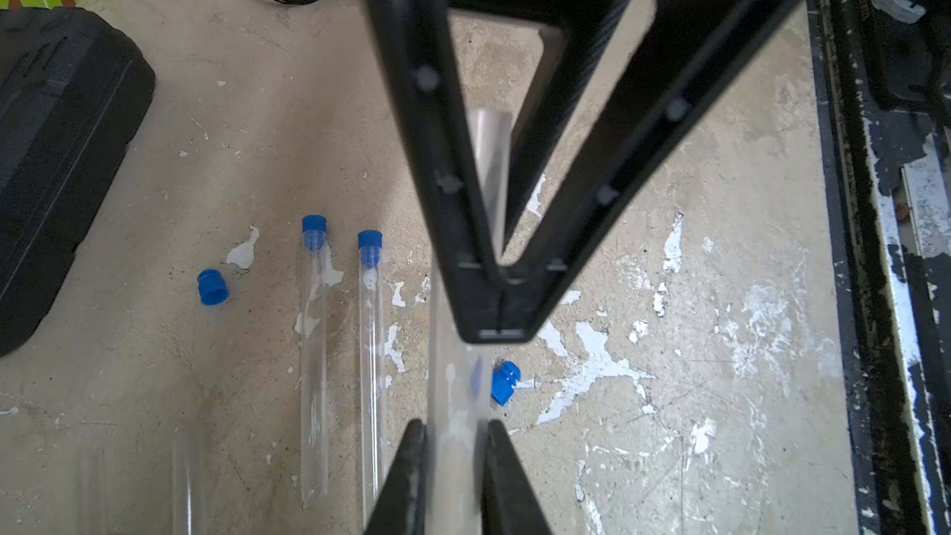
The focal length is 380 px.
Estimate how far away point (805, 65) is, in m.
0.290
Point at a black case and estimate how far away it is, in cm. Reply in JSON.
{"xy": [35, 82], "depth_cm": 26.2}
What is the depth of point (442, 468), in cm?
7.8
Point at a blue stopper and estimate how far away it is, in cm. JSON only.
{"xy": [210, 281], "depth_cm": 25.3}
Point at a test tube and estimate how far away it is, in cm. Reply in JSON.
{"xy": [315, 248], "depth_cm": 26.1}
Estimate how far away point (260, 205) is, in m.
0.286
